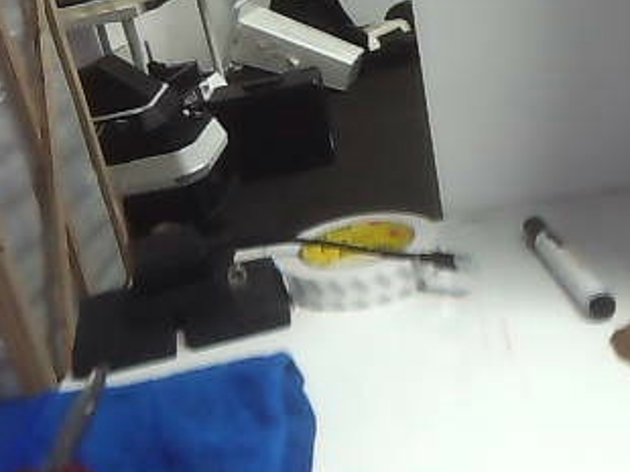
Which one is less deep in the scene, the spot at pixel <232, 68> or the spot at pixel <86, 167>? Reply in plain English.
The spot at pixel <86, 167> is in front.

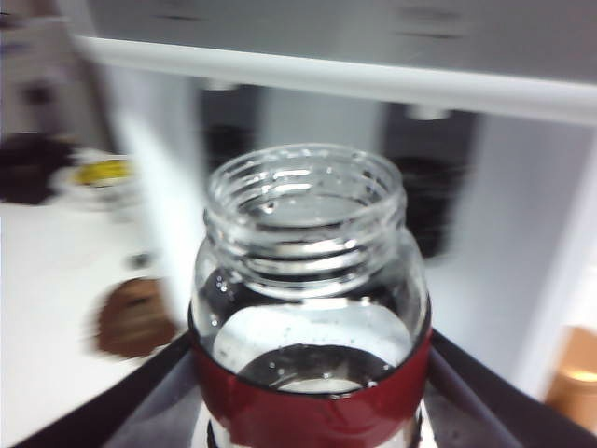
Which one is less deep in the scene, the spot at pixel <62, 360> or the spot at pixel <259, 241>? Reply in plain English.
The spot at pixel <259, 241> is in front.

